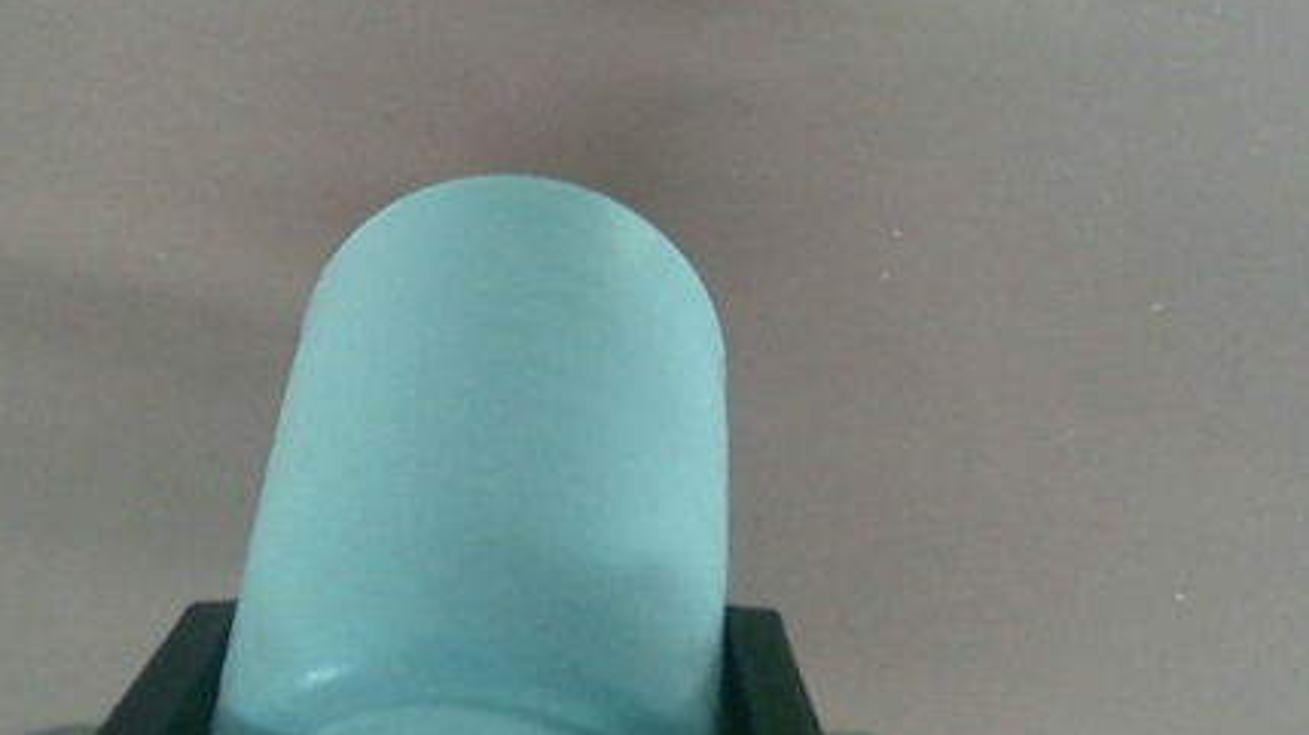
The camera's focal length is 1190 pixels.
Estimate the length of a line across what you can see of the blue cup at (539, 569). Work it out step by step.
Real span ~ 5.7 cm
Edges: (248, 565), (724, 573)
Span in pixels = sqrt((724 - 248)**2 + (573 - 565)**2) = 476 px
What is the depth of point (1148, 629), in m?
0.431
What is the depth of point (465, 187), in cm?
18.2
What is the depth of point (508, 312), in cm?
15.6
